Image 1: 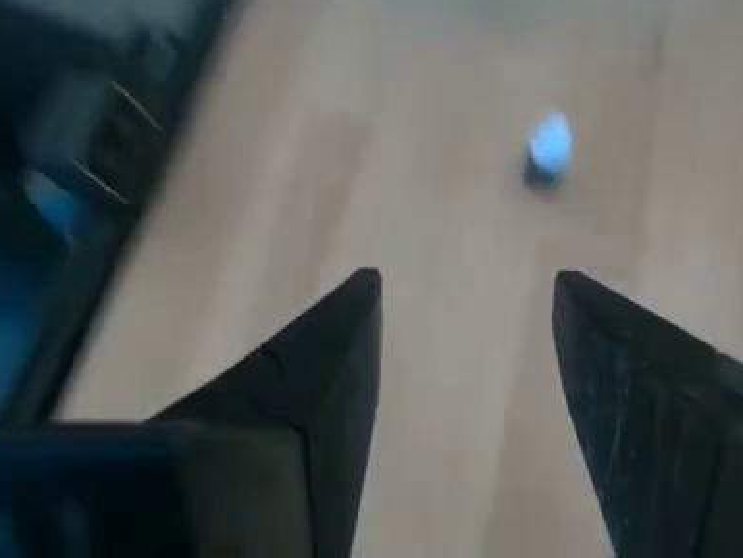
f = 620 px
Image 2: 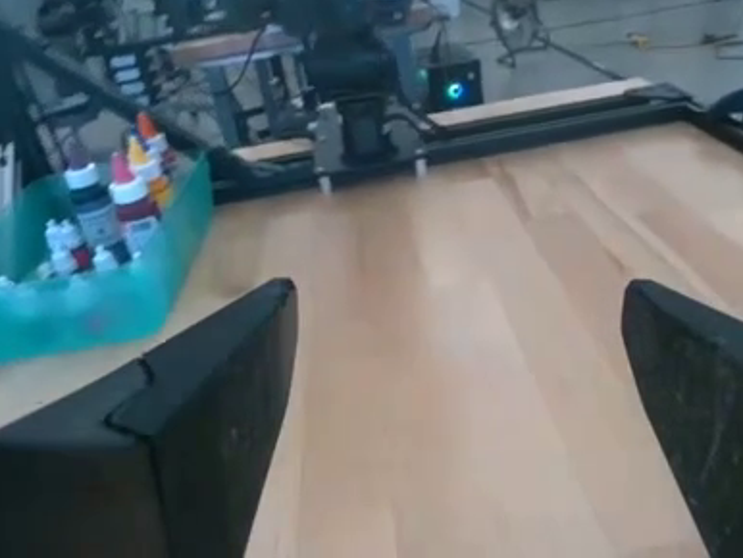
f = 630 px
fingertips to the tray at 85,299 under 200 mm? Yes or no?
no
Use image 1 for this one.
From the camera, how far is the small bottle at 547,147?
276 mm
